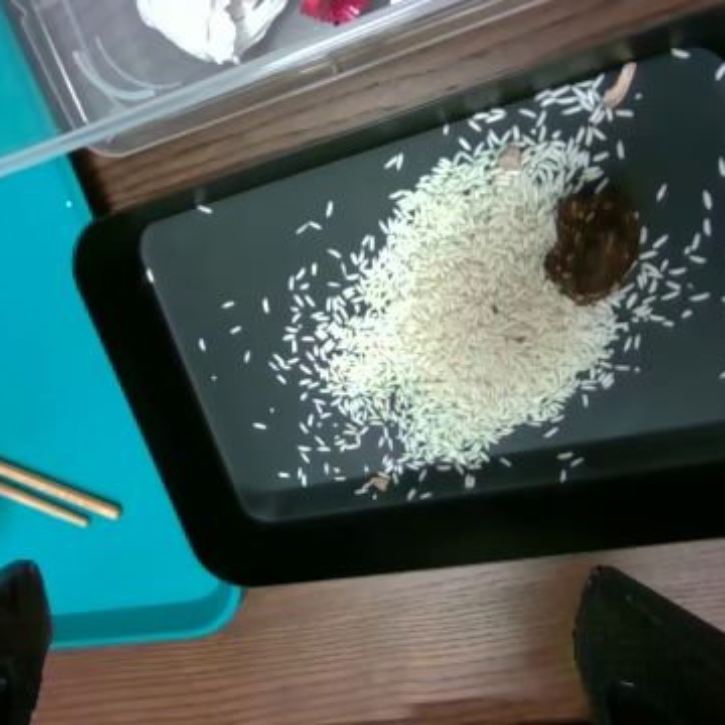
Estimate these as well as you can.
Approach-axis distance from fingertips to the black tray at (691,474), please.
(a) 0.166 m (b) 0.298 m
(a)
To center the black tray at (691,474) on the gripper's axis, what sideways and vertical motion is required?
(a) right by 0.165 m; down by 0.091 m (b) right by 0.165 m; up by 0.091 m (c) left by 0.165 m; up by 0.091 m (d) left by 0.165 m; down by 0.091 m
(a)
